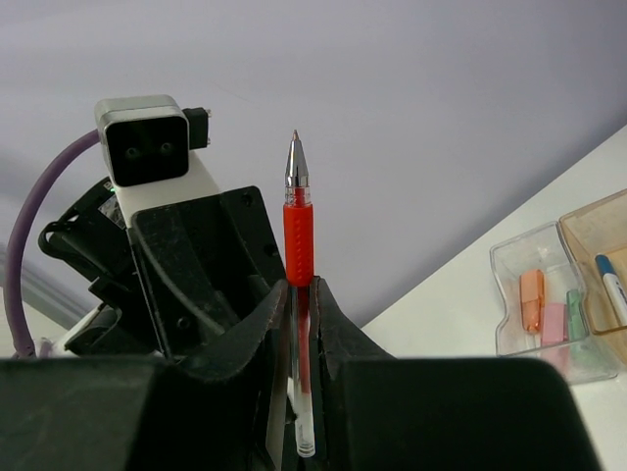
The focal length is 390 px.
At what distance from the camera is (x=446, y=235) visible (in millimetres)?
641

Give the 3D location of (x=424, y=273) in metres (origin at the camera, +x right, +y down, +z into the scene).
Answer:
(0.189, 0.061, 0.670)

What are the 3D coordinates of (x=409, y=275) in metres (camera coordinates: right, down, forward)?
(0.164, 0.064, 0.672)

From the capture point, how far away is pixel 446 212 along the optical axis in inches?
24.55

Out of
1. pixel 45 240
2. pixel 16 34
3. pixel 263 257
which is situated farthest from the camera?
pixel 16 34

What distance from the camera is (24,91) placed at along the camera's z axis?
1.755 feet

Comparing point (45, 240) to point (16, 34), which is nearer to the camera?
point (45, 240)

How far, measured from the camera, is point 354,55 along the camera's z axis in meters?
0.525

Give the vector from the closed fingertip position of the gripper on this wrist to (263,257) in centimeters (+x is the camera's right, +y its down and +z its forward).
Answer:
(-2.3, -0.9, 6.1)

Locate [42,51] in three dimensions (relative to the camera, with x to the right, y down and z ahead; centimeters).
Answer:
(-36.7, -25.1, 51.5)

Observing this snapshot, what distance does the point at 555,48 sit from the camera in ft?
1.715

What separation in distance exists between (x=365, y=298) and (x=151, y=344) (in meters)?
0.449

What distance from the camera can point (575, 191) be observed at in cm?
52.5

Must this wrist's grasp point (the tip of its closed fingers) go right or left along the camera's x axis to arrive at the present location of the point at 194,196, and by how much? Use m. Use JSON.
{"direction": "left", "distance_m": 0.063}

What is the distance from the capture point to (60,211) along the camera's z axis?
0.614 m

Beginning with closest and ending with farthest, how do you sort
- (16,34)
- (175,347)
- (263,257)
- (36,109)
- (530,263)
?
(175,347) < (263,257) < (530,263) < (16,34) < (36,109)

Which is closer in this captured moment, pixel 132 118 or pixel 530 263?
pixel 132 118

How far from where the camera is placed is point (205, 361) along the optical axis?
2.93 inches

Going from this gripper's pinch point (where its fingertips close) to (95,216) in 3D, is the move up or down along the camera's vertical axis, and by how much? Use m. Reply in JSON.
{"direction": "up", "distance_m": 0.034}

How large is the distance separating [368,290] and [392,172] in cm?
21.6

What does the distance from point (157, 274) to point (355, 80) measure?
44.4 centimetres

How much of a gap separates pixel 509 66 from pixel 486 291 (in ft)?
1.028

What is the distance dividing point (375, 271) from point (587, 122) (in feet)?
1.275

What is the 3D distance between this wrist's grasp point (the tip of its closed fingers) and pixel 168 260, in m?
0.077

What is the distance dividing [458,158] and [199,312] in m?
0.514

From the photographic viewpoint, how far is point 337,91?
1.790 ft

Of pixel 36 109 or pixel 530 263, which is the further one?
pixel 36 109
